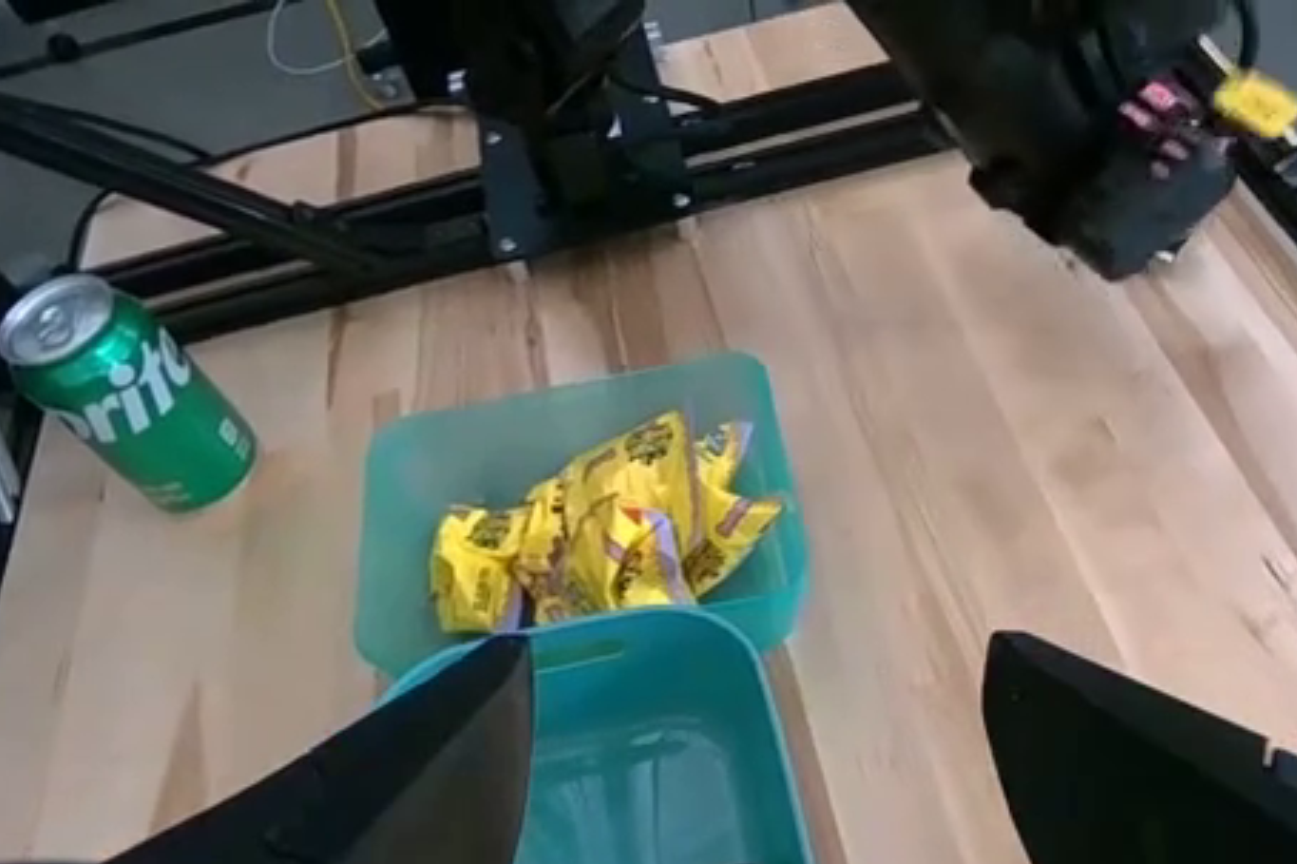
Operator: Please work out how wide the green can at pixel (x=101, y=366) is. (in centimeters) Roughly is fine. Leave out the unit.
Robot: 6
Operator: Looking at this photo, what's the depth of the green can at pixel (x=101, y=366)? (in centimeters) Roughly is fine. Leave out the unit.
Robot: 42
